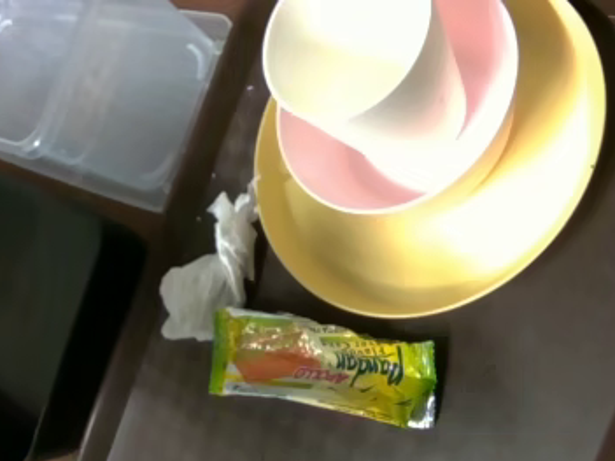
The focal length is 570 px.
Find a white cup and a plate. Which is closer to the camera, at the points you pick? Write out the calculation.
White cup: pixel (361, 76), depth: about 22.7 cm
Plate: pixel (405, 263), depth: about 29.4 cm
Depths: 22.7 < 29.4
Answer: white cup
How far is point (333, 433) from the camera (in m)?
0.304
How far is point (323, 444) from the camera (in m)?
0.306
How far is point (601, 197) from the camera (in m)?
0.254
